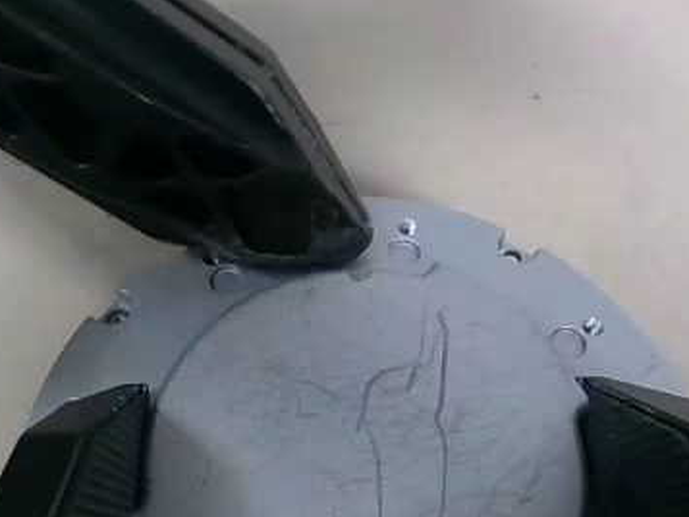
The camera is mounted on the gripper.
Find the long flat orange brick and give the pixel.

No long flat orange brick in this image

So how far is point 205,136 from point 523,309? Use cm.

Approximately 5.0 cm

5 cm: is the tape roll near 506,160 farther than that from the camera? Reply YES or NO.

Tape roll not found

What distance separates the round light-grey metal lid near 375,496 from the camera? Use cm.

Approximately 9.0 cm

